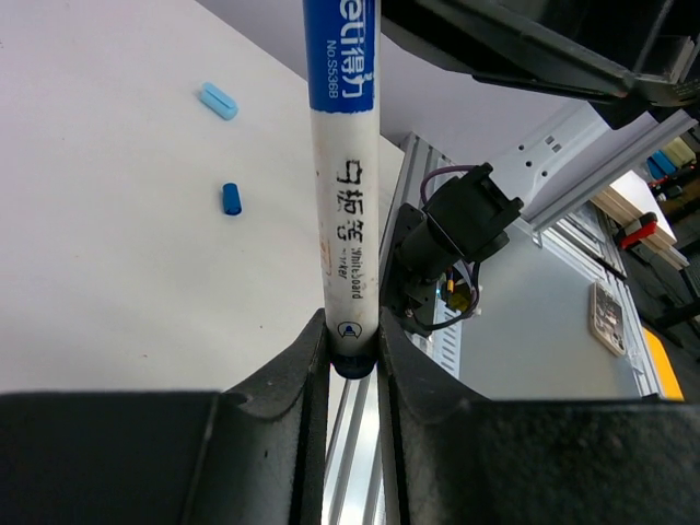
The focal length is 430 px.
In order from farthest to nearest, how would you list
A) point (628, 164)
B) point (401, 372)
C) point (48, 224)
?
point (628, 164) → point (48, 224) → point (401, 372)

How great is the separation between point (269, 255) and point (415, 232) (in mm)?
173

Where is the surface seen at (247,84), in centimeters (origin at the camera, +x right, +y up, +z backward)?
(-14.3, 23.6, -56.0)

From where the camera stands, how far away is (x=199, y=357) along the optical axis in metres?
0.333

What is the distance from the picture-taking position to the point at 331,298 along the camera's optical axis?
0.371 ft

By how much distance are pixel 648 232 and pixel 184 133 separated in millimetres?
997

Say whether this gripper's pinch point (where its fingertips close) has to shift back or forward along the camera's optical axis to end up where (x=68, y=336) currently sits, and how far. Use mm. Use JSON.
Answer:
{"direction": "forward", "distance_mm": 141}

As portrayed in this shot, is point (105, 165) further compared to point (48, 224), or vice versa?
point (105, 165)

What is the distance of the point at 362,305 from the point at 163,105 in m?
0.440

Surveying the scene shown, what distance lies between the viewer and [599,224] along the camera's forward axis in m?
1.031

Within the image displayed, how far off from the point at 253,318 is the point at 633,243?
98.4 centimetres

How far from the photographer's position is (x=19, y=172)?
0.332 metres

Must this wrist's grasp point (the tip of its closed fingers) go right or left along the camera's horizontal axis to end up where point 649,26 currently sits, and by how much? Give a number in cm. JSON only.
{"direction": "right", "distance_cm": 6.5}

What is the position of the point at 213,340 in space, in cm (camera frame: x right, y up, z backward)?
(-11.6, -6.2, -34.7)

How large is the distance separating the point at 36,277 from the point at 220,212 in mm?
165

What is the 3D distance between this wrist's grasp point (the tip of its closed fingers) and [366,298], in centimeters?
3.8

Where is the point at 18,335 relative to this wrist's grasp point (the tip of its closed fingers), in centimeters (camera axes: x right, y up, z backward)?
(-21.8, -2.7, -12.5)

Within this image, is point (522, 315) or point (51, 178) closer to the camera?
point (51, 178)

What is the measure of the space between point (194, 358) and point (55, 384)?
3.53 inches

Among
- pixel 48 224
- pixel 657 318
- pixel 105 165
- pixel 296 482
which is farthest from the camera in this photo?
pixel 657 318

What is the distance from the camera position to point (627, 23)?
9.5 cm

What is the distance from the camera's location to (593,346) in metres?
0.689

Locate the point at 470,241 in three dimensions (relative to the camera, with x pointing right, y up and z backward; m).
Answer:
(0.116, 0.023, -0.433)

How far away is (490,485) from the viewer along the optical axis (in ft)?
0.100

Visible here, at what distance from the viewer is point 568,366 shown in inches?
24.23

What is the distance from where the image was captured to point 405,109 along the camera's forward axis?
723 mm

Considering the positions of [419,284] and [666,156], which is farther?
[666,156]
